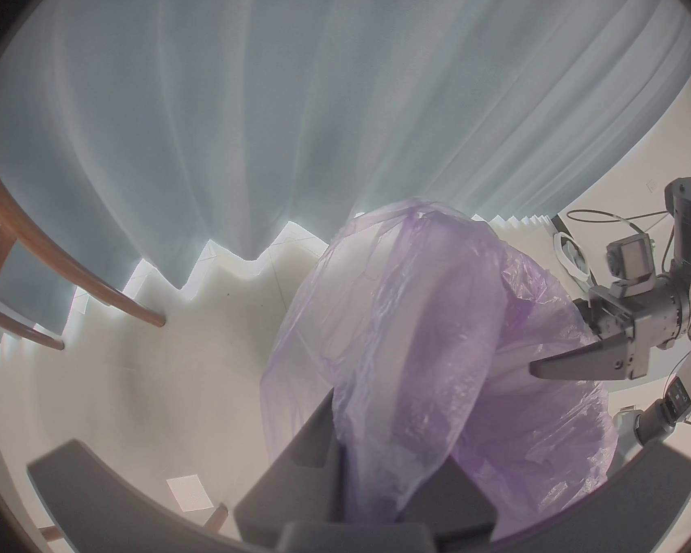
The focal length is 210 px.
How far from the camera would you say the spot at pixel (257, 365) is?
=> It's roughly 42.6 centimeters from the lens.
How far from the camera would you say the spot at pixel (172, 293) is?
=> It's roughly 42.4 centimeters from the lens.
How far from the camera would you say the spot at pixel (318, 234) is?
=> It's roughly 61.2 centimeters from the lens.
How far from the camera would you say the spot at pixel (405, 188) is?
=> It's roughly 57.2 centimeters from the lens.
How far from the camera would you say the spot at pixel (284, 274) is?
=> It's roughly 53.3 centimeters from the lens.
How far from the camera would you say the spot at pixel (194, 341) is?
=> It's roughly 40.1 centimeters from the lens.
